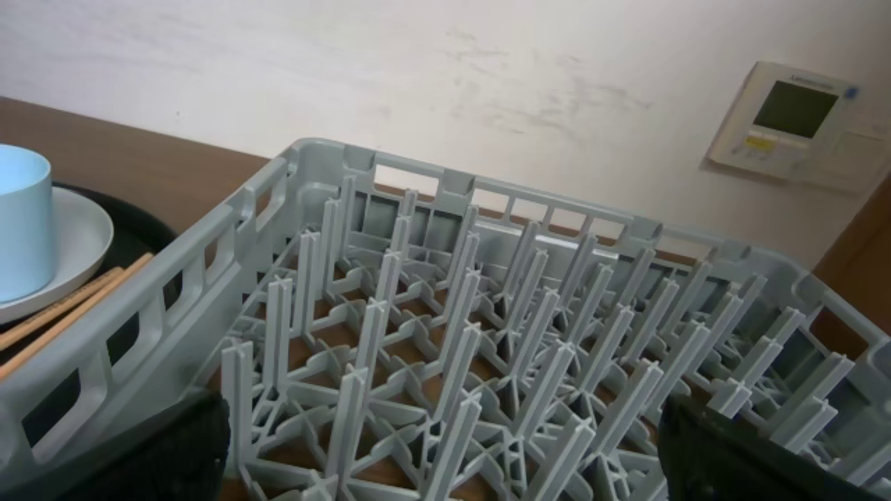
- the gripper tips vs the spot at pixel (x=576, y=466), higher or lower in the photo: higher
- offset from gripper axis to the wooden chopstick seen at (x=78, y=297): left 25.4 cm, down 8.9 cm
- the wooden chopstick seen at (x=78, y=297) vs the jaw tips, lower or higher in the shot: higher
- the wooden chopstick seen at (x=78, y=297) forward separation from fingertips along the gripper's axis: 19.6 cm
